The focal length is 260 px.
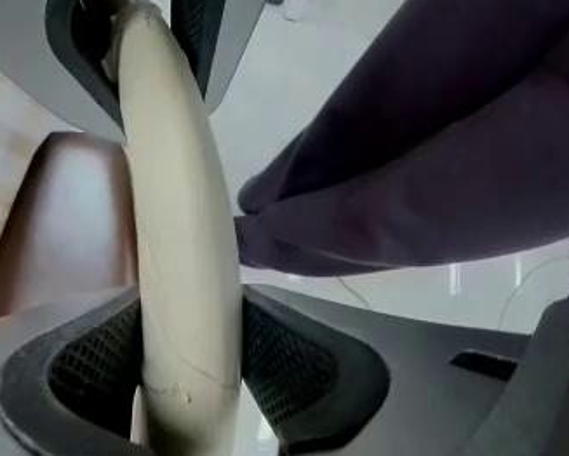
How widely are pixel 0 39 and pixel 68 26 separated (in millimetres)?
21

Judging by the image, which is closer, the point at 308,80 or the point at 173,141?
the point at 173,141

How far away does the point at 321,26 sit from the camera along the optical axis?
0.993 m

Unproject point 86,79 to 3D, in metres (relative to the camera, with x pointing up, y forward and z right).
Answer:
(0.050, 0.063, -0.066)

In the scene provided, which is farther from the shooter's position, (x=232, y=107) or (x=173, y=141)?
(x=232, y=107)

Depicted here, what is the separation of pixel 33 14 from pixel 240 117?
0.843m

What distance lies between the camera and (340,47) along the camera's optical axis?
101.6 cm

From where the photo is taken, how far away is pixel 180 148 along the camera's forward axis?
3.04 inches

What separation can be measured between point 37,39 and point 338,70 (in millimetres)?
1157

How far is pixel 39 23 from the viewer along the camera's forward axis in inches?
1.40

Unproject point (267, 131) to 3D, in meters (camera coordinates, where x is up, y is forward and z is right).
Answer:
(0.316, 0.849, -0.046)

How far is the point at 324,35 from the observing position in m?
0.993

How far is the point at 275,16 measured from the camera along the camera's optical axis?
90.9 centimetres

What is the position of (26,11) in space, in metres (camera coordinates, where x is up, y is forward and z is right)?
(0.055, 0.030, -0.064)

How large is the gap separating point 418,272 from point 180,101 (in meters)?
1.122

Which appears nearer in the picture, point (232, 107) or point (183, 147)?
point (183, 147)

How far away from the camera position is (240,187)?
79.8 centimetres

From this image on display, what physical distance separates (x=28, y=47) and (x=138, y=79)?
4.0 cm

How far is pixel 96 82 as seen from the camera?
0.220 feet

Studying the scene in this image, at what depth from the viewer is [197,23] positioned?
76 millimetres

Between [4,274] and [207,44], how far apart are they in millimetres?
410
